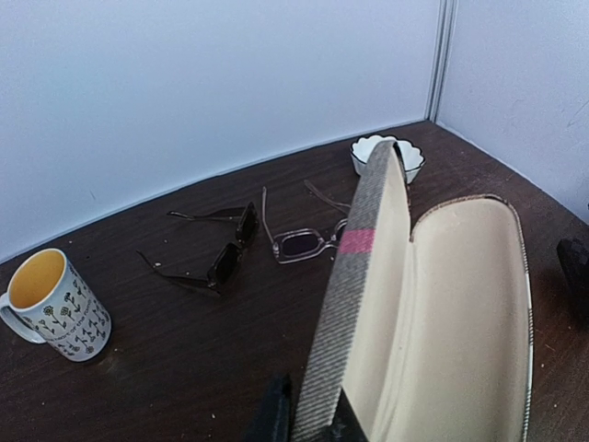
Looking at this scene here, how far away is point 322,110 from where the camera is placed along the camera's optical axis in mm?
646

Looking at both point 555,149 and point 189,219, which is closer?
point 189,219

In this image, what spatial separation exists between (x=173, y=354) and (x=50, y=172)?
40.3 cm

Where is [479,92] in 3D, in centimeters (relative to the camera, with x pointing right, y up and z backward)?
(46.0, 35.7, -66.0)

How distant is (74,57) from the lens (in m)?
0.345

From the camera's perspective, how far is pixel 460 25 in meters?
0.611

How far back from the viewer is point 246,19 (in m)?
0.454

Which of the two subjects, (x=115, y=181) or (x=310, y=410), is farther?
(x=115, y=181)

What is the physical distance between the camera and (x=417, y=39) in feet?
2.108

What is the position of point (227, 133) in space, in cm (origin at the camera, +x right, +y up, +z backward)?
(-14.6, 18.7, -57.3)

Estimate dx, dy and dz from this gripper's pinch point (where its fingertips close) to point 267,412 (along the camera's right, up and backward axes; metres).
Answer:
(-0.010, 0.006, 0.024)

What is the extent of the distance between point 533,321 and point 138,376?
500 mm

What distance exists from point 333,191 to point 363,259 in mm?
451

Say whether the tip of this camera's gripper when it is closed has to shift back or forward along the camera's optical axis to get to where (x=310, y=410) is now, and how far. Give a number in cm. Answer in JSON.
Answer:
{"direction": "back", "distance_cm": 2.5}

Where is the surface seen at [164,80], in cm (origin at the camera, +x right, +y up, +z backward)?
(-23.6, 25.5, -45.1)

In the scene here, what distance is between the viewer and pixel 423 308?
140 millimetres

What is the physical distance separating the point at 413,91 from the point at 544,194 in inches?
16.79

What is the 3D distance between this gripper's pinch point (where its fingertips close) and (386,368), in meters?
0.039

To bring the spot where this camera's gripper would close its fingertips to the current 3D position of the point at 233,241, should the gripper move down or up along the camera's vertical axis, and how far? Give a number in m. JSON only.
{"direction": "up", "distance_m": 0.036}

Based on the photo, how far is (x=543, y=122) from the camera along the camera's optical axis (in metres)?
0.532

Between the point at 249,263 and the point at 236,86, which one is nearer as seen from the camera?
the point at 249,263

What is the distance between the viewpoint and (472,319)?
0.121 meters

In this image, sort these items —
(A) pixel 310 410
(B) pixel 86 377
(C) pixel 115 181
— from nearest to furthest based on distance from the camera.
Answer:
(A) pixel 310 410 < (B) pixel 86 377 < (C) pixel 115 181

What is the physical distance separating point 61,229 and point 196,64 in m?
0.408

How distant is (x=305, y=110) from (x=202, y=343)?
501 mm

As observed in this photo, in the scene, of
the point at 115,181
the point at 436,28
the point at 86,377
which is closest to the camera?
the point at 86,377

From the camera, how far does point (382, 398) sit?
0.109 meters
